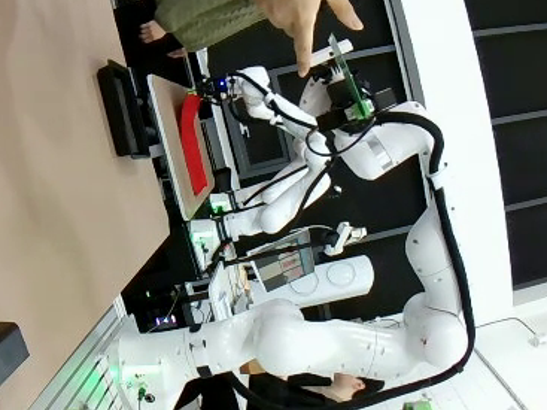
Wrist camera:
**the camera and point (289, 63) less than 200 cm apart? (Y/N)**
N.

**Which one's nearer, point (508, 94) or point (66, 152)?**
point (66, 152)

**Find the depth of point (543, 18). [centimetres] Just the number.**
474

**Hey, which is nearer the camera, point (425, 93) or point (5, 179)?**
point (5, 179)

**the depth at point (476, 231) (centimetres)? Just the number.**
498

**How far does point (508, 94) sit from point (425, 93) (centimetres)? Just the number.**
95

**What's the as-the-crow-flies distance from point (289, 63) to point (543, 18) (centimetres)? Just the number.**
260

